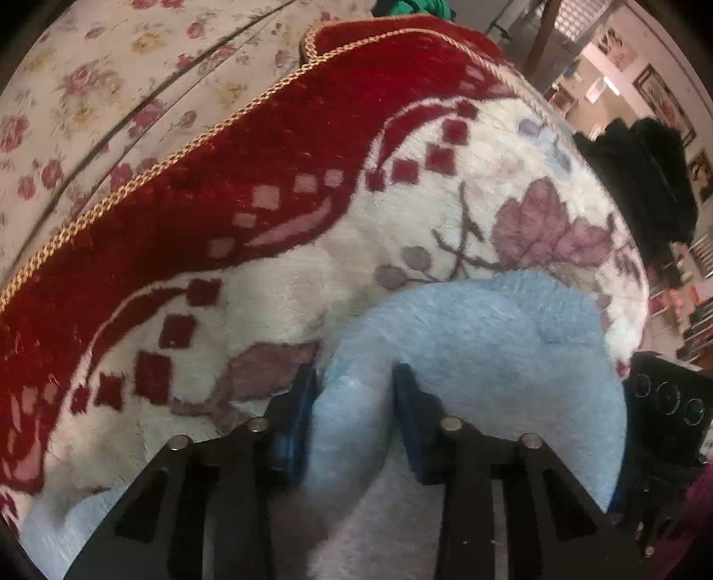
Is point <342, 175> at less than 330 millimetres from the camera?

Yep

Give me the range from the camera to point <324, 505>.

71 millimetres

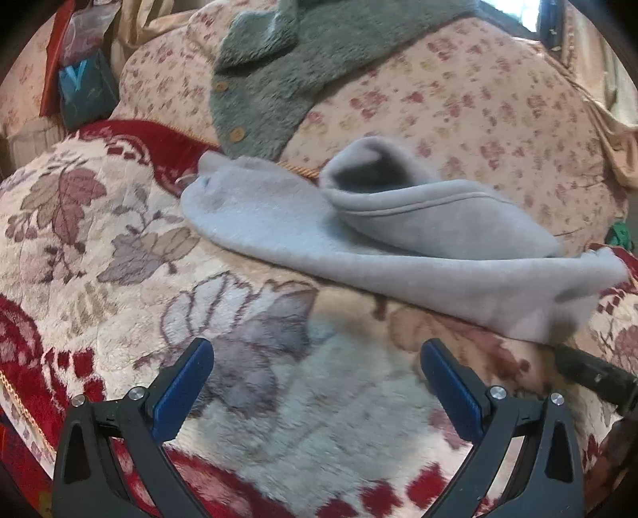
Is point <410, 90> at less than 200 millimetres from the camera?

Nope

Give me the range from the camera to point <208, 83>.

356 millimetres

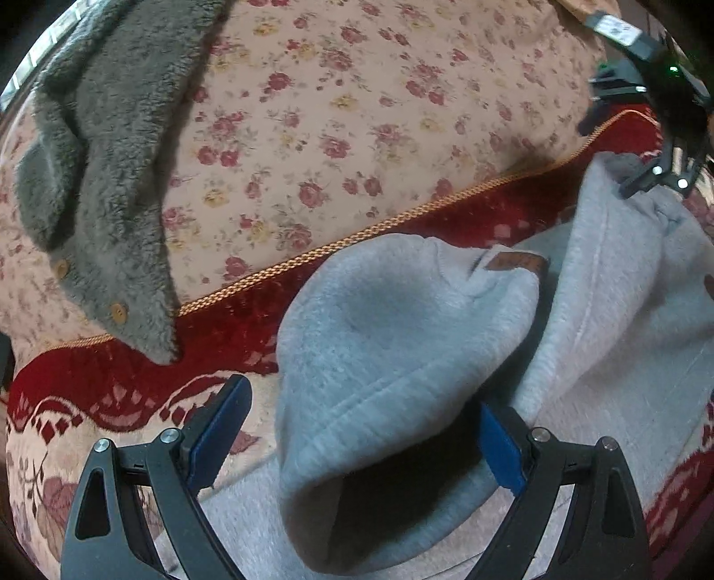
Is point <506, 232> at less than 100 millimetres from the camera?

Nope

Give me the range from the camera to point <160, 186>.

236 millimetres

